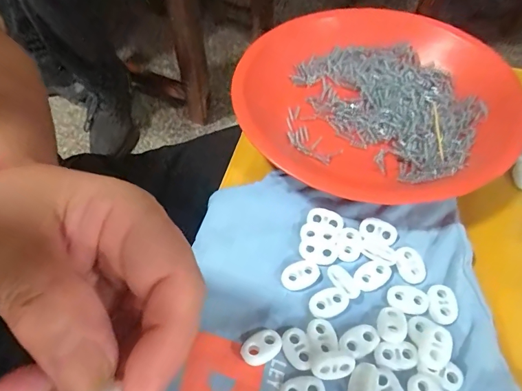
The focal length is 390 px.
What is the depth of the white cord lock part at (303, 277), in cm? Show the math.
Endpoints: (281, 275), (319, 275)
Real size ≈ 2.2 cm
Size in the image = 319 - 281 = 38 px
Depth = focal length · real size / size in the image = 390 · 2.2 / 38 = 22.6 cm
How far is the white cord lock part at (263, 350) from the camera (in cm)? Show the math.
Endpoints: (242, 359), (280, 335)
Real size ≈ 2.3 cm
Size in the image = √((280 - 242)² + (359 - 335)²) = 45 px
Depth = focal length · real size / size in the image = 390 · 2.3 / 45 = 19.9 cm
